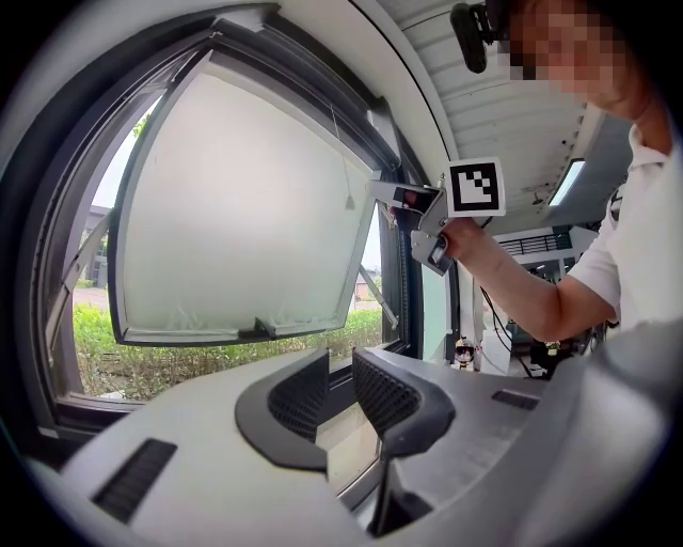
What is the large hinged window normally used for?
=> It is normally used to admit light and fresh air into a room.
Say which is more distant from the camera: the point at [275, 264] or the point at [329, 264].
=> The point at [329, 264] is further away.
Tell me the distance from the viewpoint to the spot near [247, 204]. I need it in m. A rough figure will do.
=> About 0.39 m from the camera.
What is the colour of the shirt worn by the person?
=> The shirt is white.
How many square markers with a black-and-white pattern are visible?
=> One marker
So how far is the point at [310, 169] from the spot near [247, 204]? I need it in m. A rough figure will do.
=> I'd say 0.25 m.
